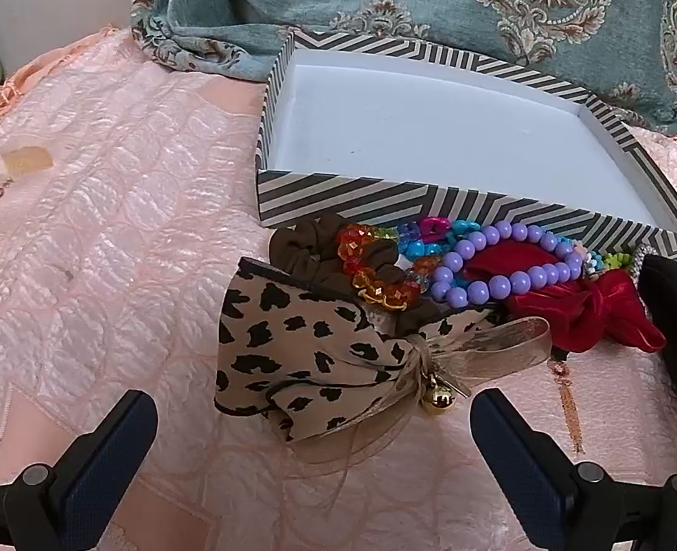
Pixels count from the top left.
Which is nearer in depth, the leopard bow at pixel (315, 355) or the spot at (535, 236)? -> leopard bow at pixel (315, 355)
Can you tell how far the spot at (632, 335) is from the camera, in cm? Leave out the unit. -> 13.3
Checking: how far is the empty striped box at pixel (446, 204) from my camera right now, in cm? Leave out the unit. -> 16.4
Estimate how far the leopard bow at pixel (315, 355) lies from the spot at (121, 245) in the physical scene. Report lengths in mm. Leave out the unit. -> 111
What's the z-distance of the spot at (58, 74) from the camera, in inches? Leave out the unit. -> 11.2
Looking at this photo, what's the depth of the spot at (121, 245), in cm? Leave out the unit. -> 15.4
